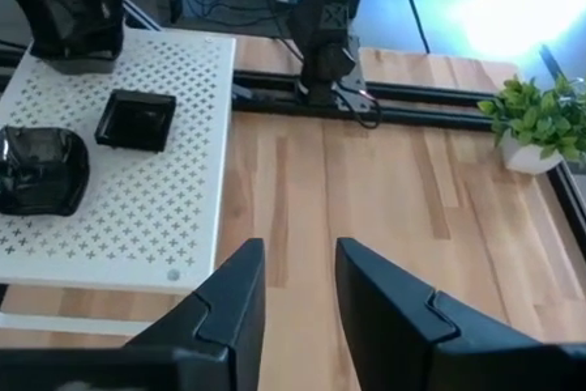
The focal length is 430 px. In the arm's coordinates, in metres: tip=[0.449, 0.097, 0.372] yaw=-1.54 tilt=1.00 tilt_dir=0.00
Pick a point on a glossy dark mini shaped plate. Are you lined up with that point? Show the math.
Glossy dark mini shaped plate: pixel (34, 160)
Where the gripper would land, going straight down: below the image
Error right in the image ≈ -0.199 m
Error up in the image ≈ 0.178 m
Image right, in the arm's axes = (cos(yaw), sin(yaw)) = (cos(-1.54), sin(-1.54)) = (0.031, -1.000)
Image up, in the arm's axes = (-sin(yaw), cos(yaw)) = (1.000, 0.031)
Move = error right * image right + error up * image up = -0.199 * (0.031, -1.000) + 0.178 * (1.000, 0.031) = (0.172, 0.205) m
Target = tip + move = (0.449, 0.097) + (0.172, 0.205) = (0.621, 0.302) m
Distance to move = sqrt(0.172^2 + 0.205^2) = 0.268 m
Lined up (within 0.02 m)? 0.268 >= 0.02, so no
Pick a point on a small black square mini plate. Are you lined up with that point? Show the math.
Small black square mini plate: pixel (133, 127)
Where the gripper would land, going straight down: below the image
Error right in the image ≈ -0.131 m
Error up in the image ≈ 0.234 m
Image right, in the arm's axes = (cos(yaw), sin(yaw)) = (cos(-1.54), sin(-1.54)) = (0.031, -1.000)
Image up, in the arm's axes = (-sin(yaw), cos(yaw)) = (1.000, 0.031)
Move = error right * image right + error up * image up = -0.131 * (0.031, -1.000) + 0.234 * (1.000, 0.031) = (0.230, 0.138) m
Target = tip + move = (0.449, 0.097) + (0.230, 0.138) = (0.679, 0.235) m
Distance to move = sqrt(0.230^2 + 0.138^2) = 0.268 m
Lined up (within 0.02 m)? 0.268 >= 0.02, so no
